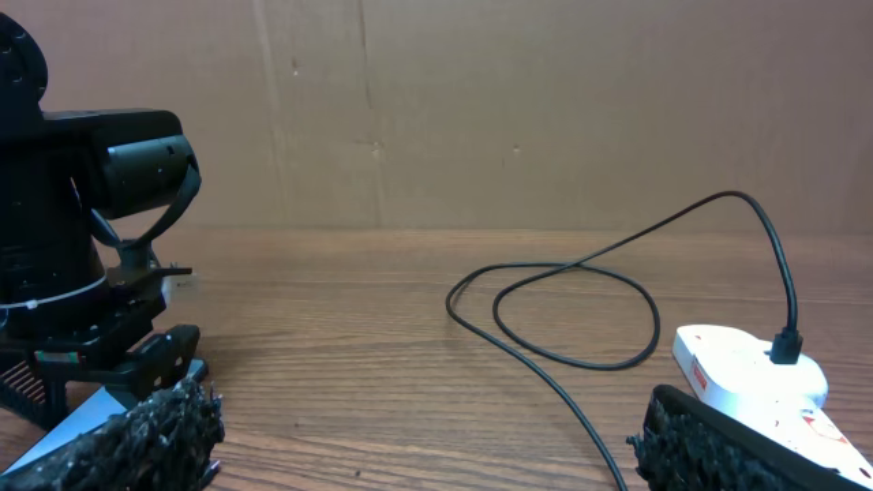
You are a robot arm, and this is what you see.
camera range to the connector	29.5 cm
the white strip near (32,304) depth along approach from the gripper tips	14.8 cm
the white strip near (32,304) left/right of gripper	Left
the connector lateral position vs fingertips	Right 23.9 cm
